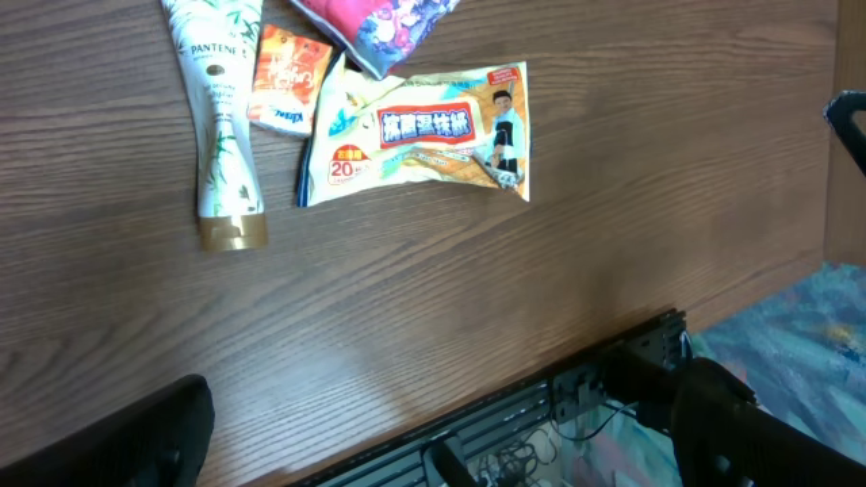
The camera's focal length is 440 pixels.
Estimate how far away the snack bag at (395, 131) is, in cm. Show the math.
True size ≈ 18.9 cm
Edge pixels: (314, 130), (529, 135)
Size in the image = √((529 − 314)² + (135 − 130)²) = 215 px
Depth = focal length × true size ÷ size in the image = 440 × 18.9 ÷ 215 = 38.7 cm
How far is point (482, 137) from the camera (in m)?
0.379
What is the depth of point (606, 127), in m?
0.530
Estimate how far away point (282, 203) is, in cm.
38.5
